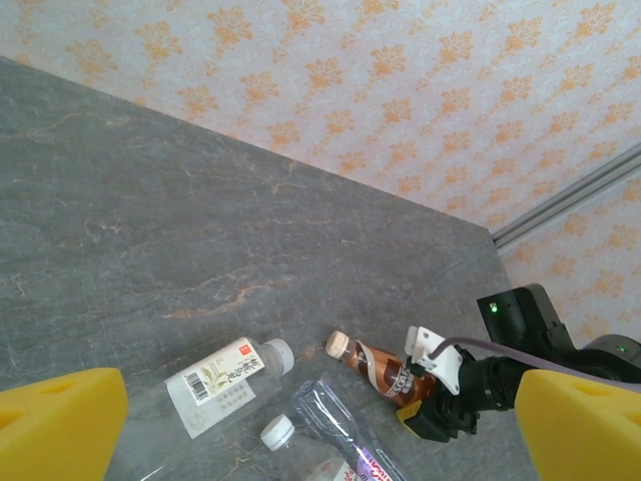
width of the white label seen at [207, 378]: 0.036 metres.
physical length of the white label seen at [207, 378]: 0.076 metres.
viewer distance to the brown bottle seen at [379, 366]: 0.494 metres.
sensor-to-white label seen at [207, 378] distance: 0.367 metres.
